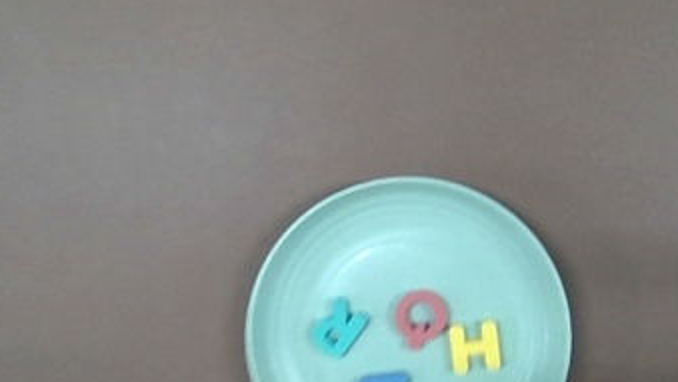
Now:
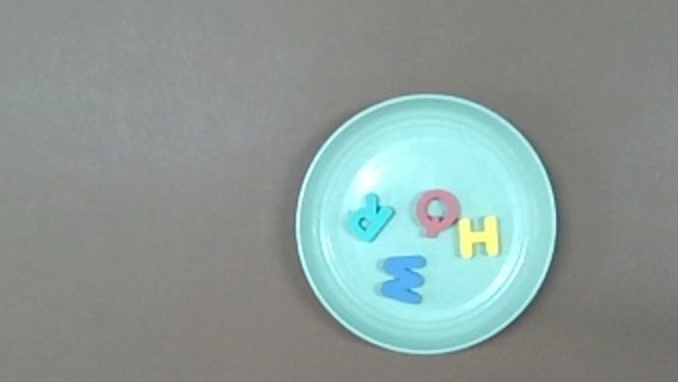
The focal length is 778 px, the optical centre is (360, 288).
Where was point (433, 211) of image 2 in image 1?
[416, 316]
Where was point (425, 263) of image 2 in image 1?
[410, 380]
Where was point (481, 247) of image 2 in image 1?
[478, 358]
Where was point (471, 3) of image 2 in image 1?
[450, 57]
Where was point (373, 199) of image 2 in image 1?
[341, 304]
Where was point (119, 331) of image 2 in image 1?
out of view
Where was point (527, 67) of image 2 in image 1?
[524, 132]
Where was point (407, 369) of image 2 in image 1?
out of view
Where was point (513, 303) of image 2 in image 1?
out of view
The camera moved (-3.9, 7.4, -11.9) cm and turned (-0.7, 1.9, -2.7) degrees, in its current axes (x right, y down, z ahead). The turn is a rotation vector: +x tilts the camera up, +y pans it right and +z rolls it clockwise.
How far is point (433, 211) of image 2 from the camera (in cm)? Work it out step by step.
In image 1: (416, 316)
Lens distortion: small
Corrected for the turn = (416, 316) rotated by (0.7, -1.9, 2.7) degrees = (389, 308)
Parallax in y = 308 - 211 = 97 px
Pixels from centre = 308 - 288 = 20 px
Depth = (focal length × move down - pixels from centre × move ahead) / parallax = (778 × 7.4 - 20 × (-11.9)) / 97 = (5757.2 - (-238)) / 97 = 5995.2 / 97 = 61.8 cm
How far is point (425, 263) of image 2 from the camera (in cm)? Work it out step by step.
In image 1: (410, 380)
Lens distortion: small
Corrected for the turn = (410, 380) rotated by (0.7, -1.9, 2.7) degrees = (380, 372)
Parallax in y = 372 - 263 = 109 px
Pixels from centre = 372 - 288 = 84 px
Depth = (focal length × move down - pixels from centre × move ahead) / parallax = (778 × 7.4 - 84 × (-11.9)) / 109 = (5757.2 - (-999.6)) / 109 = 6756.8 / 109 = 62.0 cm
